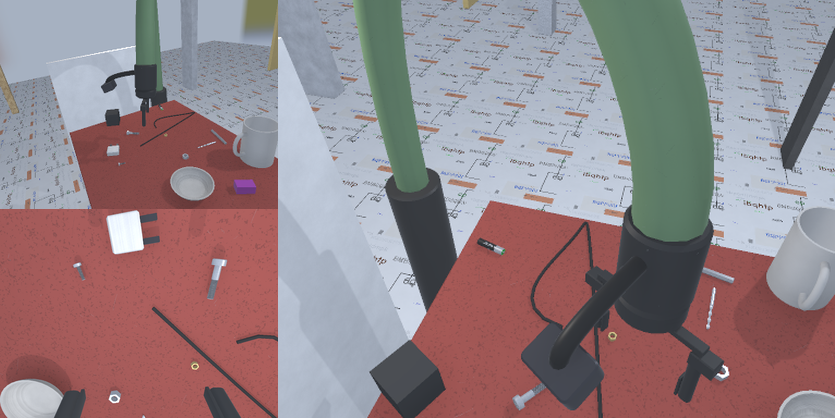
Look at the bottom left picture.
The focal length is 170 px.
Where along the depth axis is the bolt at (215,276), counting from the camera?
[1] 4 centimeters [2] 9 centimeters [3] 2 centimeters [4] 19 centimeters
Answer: [4]
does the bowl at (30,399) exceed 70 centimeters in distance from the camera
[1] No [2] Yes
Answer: [1]
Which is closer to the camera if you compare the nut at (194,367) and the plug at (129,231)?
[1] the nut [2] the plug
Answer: [2]
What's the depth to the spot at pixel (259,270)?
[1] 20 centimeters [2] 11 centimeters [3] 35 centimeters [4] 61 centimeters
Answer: [1]
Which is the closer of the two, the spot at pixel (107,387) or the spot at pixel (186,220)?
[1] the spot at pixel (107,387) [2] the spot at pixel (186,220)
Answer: [2]
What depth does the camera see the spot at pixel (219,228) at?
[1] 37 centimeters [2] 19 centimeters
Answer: [2]
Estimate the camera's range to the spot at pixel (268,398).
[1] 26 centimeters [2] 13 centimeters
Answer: [1]
